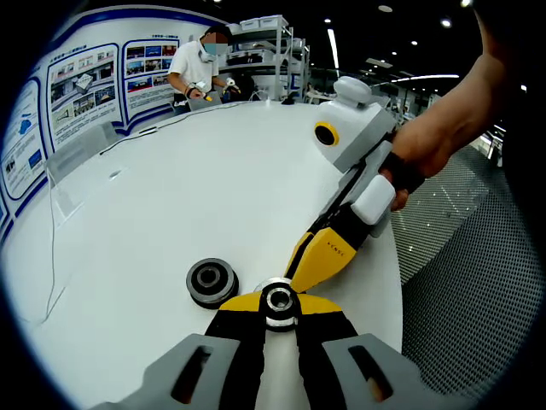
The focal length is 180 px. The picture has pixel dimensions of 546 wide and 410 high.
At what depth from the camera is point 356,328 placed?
114 mm

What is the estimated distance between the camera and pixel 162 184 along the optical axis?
0.277 m

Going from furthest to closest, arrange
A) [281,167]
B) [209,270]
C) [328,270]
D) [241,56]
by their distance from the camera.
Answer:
1. [241,56]
2. [281,167]
3. [209,270]
4. [328,270]

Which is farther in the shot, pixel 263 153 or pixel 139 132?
pixel 139 132

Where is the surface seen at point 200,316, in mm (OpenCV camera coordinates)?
(-63, 87, 119)

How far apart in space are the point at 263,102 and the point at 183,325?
1.582m

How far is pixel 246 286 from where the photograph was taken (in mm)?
146

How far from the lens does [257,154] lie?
0.374 meters

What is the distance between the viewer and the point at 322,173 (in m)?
0.314

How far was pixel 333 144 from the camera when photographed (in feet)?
0.524

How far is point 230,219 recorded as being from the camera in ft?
0.699

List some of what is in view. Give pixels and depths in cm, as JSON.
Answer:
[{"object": "table", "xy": [196, 188], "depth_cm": 26.4}, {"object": "wheel", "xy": [279, 301], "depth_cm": 12.3}]

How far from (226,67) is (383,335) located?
281.2 centimetres

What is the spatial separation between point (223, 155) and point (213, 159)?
0.028m

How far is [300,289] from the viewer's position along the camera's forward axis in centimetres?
11.4

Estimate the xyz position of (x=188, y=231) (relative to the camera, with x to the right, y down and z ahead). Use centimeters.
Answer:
(-10.6, 2.4, 19.4)

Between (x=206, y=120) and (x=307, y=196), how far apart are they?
2.493 feet

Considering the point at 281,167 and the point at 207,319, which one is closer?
the point at 207,319
